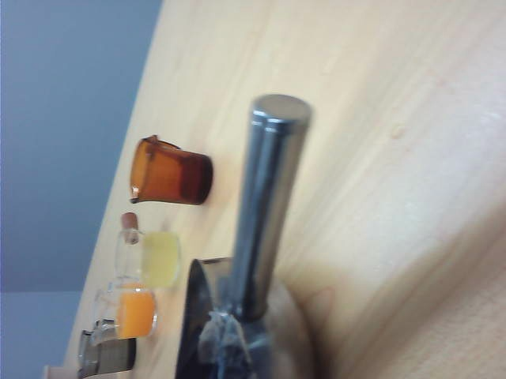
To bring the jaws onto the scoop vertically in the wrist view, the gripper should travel 2.1 inches down.
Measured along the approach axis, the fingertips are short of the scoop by 1.5 inches.
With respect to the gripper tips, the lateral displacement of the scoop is 0.1 inches right.
